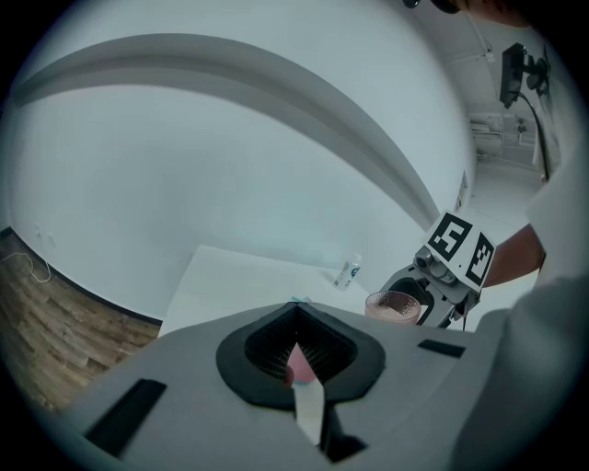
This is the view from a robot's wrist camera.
Operator: i need the depth for the spot at [306, 199]
Say it as you would aloud.
Robot: twenty-five inches
Operator: Estimate the distance from the camera to the spot at [367, 130]. Say it as you would aloud.
Robot: twenty inches
Operator: Out of the spot at [387, 201] and the spot at [189, 155], which one is the farther away?
Robot: the spot at [387, 201]
